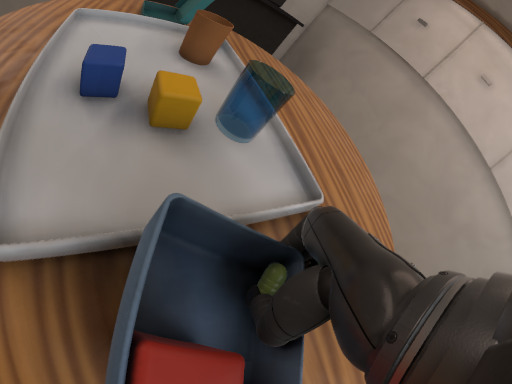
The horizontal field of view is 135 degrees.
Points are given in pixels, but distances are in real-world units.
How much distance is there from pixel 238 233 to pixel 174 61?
34.2 centimetres

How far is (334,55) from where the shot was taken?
192.8 cm

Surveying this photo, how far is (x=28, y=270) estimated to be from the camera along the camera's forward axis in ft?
0.288

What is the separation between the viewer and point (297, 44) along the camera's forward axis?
2315 mm

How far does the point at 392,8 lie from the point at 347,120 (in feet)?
4.436

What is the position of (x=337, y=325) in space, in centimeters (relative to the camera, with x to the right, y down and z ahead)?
(3.2, 5.2, 6.9)

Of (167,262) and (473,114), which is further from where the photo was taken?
(473,114)

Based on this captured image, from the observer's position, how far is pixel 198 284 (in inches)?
5.25

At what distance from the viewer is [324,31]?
1981mm

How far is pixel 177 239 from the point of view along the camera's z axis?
0.138 m

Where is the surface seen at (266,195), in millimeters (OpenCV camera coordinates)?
(13, 4, 265)

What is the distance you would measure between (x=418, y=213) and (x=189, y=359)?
188.1 centimetres

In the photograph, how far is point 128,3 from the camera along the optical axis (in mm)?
377

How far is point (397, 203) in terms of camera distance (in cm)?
154.1

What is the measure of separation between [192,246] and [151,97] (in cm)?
17.5

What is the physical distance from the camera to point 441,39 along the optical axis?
1010mm

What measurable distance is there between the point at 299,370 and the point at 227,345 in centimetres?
5.3

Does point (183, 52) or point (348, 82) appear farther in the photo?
point (348, 82)

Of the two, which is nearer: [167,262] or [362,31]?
[167,262]

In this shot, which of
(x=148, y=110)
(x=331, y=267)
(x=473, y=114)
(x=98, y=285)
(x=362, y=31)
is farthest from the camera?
(x=362, y=31)

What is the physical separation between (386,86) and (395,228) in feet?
4.119

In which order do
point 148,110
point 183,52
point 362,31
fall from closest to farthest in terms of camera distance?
point 148,110 → point 183,52 → point 362,31

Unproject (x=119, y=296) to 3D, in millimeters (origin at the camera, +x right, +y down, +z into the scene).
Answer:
(-101, 78, 126)
